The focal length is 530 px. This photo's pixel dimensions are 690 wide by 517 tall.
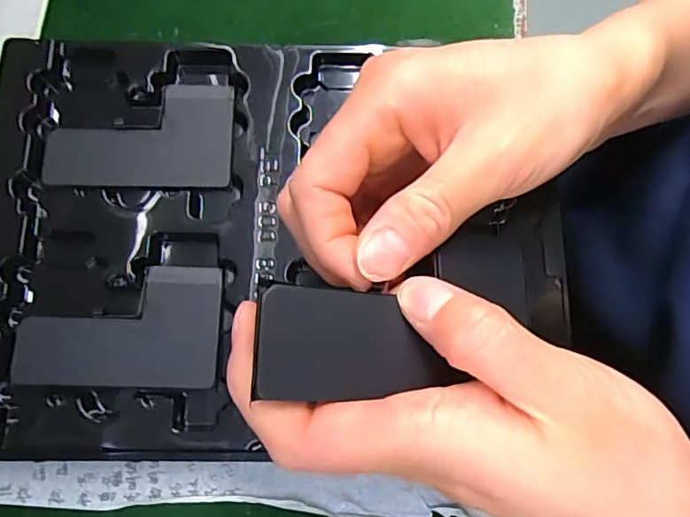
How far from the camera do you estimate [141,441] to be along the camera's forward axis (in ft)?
0.775

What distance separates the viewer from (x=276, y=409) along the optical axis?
14.4 cm

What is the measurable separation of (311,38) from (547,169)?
21.4 cm

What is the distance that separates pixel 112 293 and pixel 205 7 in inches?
7.36

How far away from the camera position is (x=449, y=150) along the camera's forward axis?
6.65 inches

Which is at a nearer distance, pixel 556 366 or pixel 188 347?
pixel 556 366

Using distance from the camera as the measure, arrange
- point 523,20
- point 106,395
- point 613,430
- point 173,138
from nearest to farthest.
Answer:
point 613,430, point 106,395, point 173,138, point 523,20

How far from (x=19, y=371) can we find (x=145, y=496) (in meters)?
0.087

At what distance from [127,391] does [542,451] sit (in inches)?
7.51

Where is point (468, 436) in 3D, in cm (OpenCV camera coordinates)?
(3.2, 4.7, 13.9)

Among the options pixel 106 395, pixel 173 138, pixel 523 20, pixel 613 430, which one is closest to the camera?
pixel 613 430

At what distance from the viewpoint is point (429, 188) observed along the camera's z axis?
0.165 metres

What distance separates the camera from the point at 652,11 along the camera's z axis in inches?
8.68

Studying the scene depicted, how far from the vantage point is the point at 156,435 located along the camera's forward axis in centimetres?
23.7

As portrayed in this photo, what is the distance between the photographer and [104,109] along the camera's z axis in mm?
284

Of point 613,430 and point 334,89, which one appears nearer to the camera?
point 613,430

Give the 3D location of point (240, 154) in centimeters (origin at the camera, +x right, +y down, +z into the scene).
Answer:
(-5.4, -5.4, 27.3)

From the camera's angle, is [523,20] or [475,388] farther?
[523,20]

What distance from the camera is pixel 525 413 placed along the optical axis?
0.474 feet

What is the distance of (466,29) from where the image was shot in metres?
0.331

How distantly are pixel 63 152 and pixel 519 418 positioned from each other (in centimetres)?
25.3

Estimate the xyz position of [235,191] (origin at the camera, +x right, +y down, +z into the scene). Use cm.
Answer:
(-5.7, -3.5, 27.7)

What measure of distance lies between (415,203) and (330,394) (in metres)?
0.063
